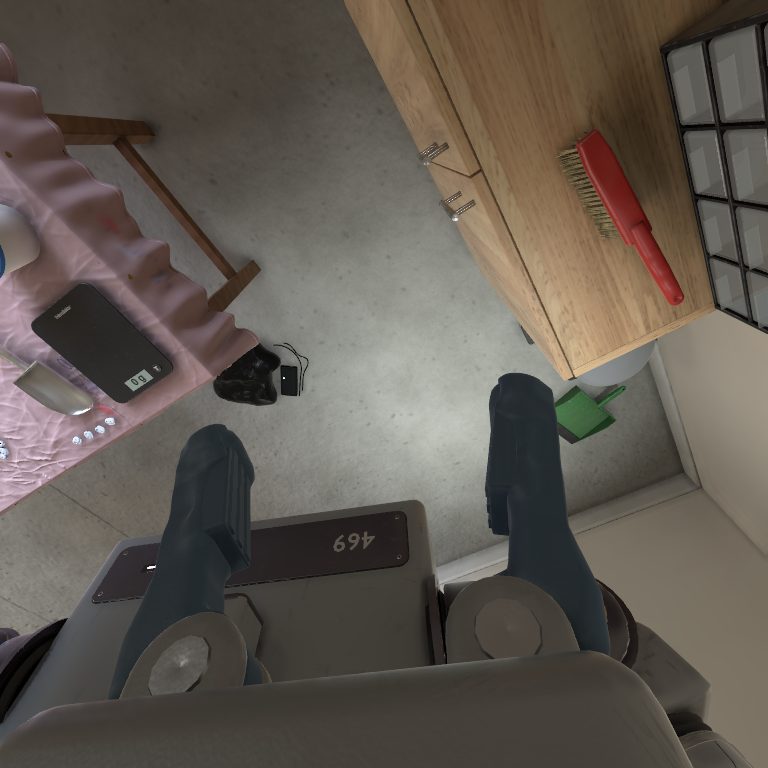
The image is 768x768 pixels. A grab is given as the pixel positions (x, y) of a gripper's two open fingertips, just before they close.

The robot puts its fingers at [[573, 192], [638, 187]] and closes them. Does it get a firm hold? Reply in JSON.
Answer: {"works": true}

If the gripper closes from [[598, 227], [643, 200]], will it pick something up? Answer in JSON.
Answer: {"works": true}

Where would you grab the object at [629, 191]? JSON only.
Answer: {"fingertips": [[607, 238], [646, 210]]}

